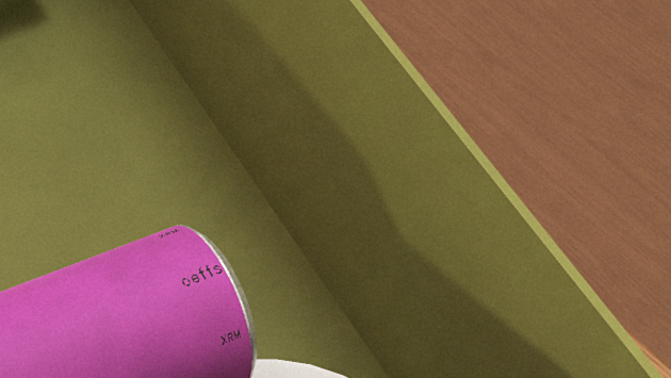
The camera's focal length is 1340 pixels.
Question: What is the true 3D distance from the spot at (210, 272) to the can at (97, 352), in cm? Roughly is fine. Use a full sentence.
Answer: A string stretched from the spot at (210, 272) to the can at (97, 352) would measure 6 cm.

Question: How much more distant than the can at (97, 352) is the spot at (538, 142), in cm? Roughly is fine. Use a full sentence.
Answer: The spot at (538, 142) sits deeper in the scene than the can at (97, 352), by 132 cm.

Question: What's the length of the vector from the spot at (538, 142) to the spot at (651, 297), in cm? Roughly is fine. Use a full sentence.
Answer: The segment joining the spot at (538, 142) and the spot at (651, 297) has a length of 26 cm.

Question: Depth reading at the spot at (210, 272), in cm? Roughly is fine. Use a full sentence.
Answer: Looking through the camera, the spot at (210, 272) is about 53 cm away.

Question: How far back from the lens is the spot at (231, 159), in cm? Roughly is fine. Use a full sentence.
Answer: Seen from the camera, the spot at (231, 159) lies at a depth of 80 cm.

